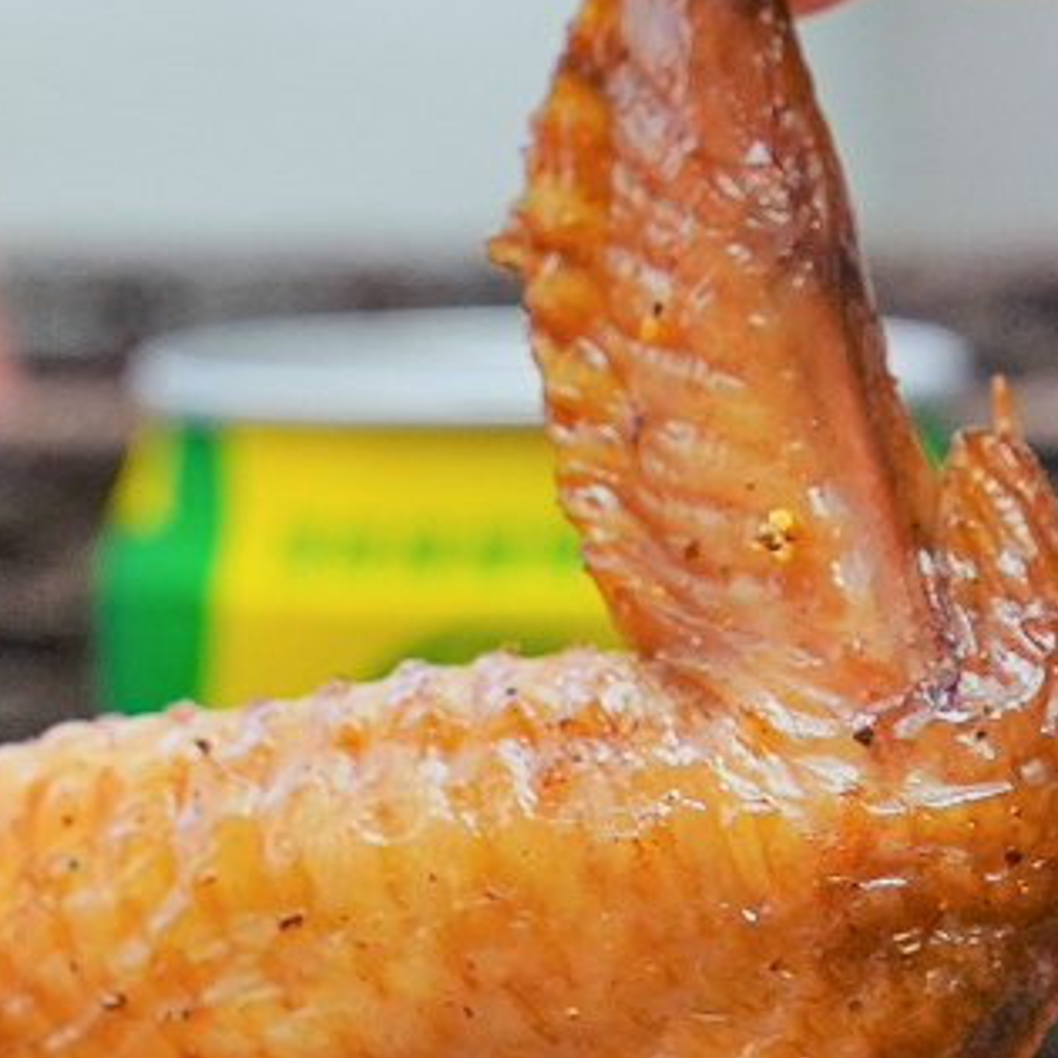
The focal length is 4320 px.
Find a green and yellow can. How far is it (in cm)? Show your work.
Pixel: (357, 522)
Edges: (105, 683), (911, 320)
Size in pixels = sqrt((911 - 105)^2 + (683 - 320)^2) = 884 px
Actual size ≈ 6.9 cm
Distance = focal length * actual size / size in pixels = 4320 * 6.9 / 884 = 33.7 cm
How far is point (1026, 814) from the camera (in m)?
0.199
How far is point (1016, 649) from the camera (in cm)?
20.2
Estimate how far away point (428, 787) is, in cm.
20.2
